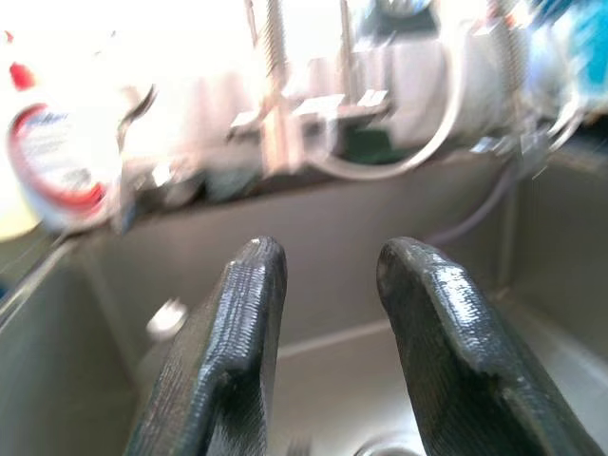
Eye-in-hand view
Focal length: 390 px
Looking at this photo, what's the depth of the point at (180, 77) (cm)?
41.7 cm
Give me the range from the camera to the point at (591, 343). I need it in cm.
41.6 cm
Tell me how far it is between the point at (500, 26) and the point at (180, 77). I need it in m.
0.319 m
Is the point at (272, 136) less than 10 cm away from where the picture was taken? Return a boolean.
False
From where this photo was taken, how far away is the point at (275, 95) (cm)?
20.8 cm
